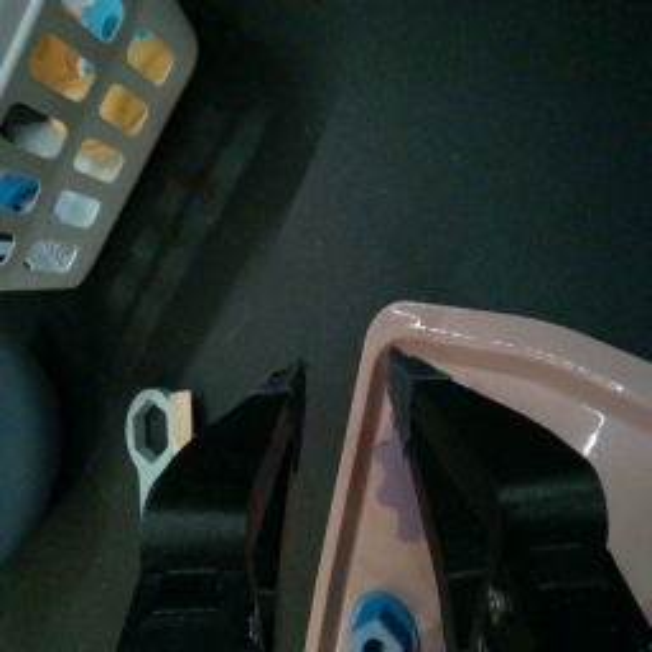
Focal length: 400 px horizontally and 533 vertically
relative depth the white wrench at (154, 429) wrt the pink plate at (551, 403):
8 cm
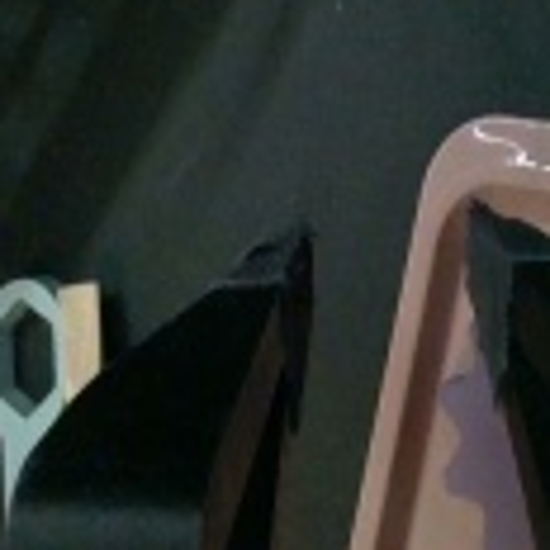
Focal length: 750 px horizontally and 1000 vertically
relative depth the small white wrench at (30, 353) wrt the spot at (220, 357):
17 cm
